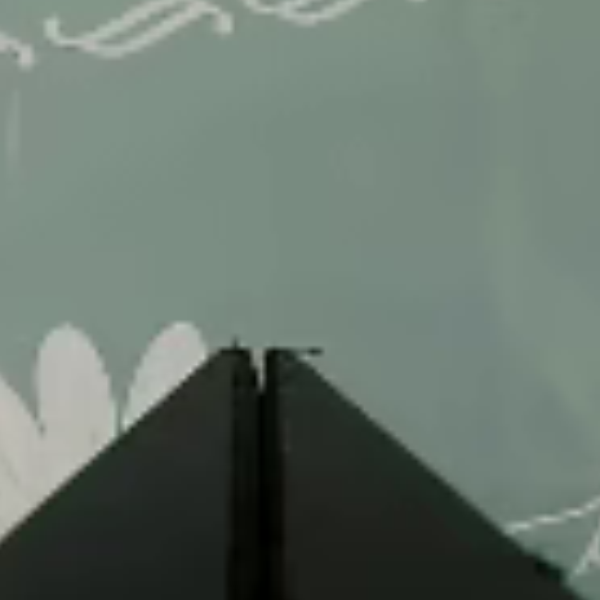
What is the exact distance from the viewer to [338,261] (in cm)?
29.4

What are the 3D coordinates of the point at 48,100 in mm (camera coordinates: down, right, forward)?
(-35, -44, 272)

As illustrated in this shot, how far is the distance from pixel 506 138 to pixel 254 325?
0.059 metres

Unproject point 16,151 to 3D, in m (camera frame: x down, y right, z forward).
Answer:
(-0.026, -0.051, 0.274)

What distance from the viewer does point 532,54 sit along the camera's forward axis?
28.4 cm

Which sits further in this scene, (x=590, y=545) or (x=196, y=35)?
(x=590, y=545)

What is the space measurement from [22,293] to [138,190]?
0.029 metres

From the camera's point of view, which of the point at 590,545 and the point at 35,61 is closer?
the point at 35,61

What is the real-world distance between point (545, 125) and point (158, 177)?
0.073 m

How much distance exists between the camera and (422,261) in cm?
29.7

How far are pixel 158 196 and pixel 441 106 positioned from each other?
0.180 feet

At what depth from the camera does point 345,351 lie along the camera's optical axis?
0.301 meters

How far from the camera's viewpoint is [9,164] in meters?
0.275

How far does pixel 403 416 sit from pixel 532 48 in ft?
0.252

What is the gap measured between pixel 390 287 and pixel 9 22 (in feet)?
0.288

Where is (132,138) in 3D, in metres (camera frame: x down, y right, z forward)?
(-0.029, -0.030, 0.277)

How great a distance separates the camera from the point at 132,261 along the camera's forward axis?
287mm

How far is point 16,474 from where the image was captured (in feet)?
0.980

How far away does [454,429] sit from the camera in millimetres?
312

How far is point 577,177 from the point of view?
0.296m
